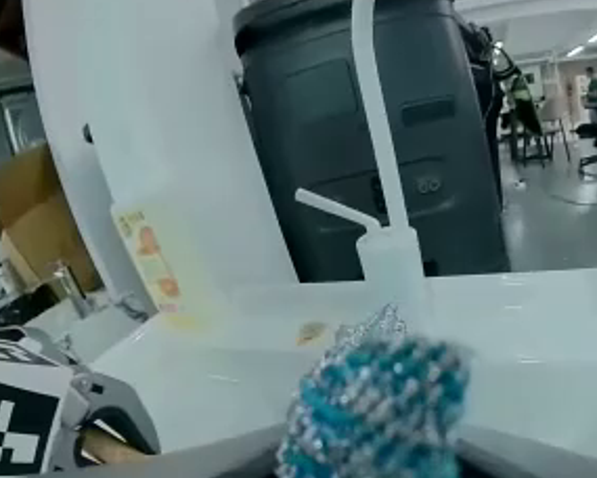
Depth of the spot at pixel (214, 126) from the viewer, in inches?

Approximately 25.0 inches.

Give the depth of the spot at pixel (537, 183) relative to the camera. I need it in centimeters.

Depth: 221.8 centimeters.

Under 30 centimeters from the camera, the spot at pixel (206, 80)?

no

